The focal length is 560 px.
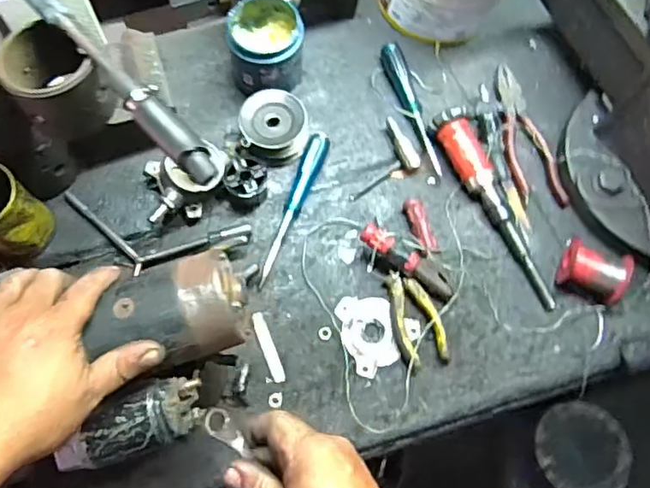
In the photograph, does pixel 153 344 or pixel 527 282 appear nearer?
pixel 153 344

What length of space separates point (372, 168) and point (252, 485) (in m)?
0.407

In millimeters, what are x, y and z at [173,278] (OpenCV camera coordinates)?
(-118, 25, 425)

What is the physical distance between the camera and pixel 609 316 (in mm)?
642

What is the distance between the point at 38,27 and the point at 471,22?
53.4 centimetres

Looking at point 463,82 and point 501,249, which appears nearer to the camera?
point 501,249

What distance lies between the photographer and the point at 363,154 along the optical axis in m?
0.697

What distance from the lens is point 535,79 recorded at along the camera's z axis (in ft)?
2.432

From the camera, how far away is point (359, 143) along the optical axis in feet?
2.304

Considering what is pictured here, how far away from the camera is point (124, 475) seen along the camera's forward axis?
0.576 m

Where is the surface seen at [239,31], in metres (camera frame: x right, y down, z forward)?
(-0.111, -0.274, 0.682)

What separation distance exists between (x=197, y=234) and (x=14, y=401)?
0.326 m

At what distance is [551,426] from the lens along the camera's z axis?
1350 millimetres

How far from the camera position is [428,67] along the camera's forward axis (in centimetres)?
74.3

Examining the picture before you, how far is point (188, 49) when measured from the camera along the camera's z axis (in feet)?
2.365

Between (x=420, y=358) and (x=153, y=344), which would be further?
(x=420, y=358)

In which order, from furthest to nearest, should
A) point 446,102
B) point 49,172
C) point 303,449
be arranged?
point 446,102 → point 49,172 → point 303,449

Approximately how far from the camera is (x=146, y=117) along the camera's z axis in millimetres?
438

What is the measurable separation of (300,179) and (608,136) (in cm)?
35.0

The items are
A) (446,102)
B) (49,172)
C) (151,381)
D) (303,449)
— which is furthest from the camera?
(446,102)

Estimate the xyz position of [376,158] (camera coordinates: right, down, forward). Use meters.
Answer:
(0.061, -0.108, 0.693)

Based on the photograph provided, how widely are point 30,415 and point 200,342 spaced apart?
0.407 ft

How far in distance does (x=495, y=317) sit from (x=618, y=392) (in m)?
0.954
